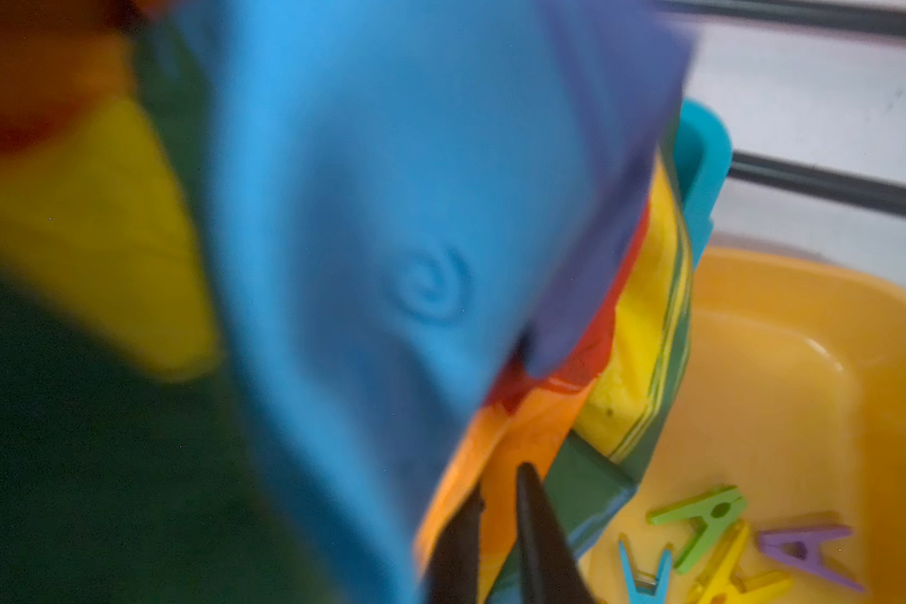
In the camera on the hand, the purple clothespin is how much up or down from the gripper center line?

down by 13.5 cm

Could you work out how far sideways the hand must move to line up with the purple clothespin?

right by 16.9 cm

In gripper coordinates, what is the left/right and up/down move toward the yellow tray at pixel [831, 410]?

right by 21.0 cm and down by 8.5 cm

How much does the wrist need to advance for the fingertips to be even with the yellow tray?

~11.0 cm

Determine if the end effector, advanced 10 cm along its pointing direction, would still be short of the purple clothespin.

no

